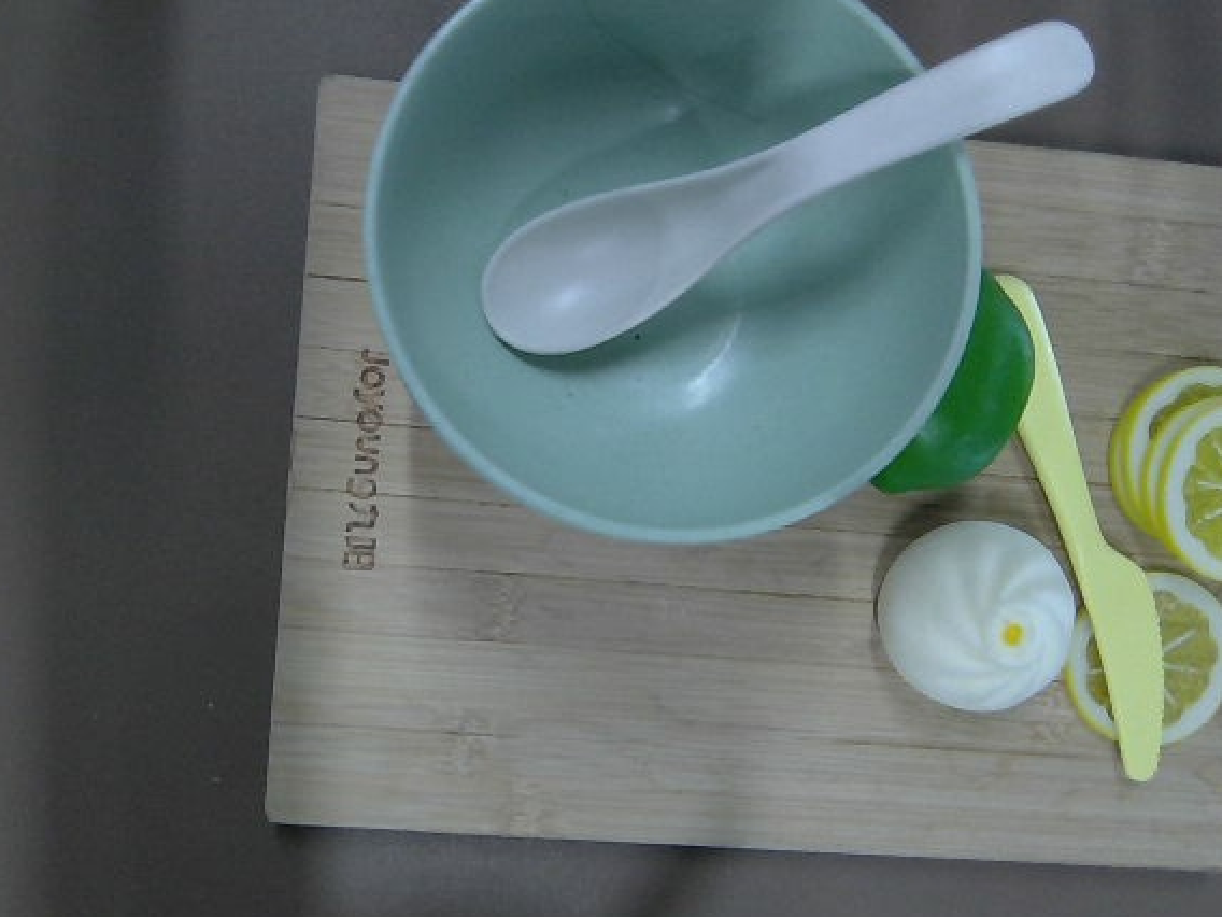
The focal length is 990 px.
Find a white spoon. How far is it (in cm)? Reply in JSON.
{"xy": [607, 259], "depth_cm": 25.5}
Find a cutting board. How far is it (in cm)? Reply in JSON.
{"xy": [498, 672], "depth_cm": 32.0}
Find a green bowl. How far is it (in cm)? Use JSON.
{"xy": [635, 59], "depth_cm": 25.1}
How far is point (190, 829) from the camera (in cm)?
33.0
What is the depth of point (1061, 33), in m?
0.211
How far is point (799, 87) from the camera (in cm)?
24.6
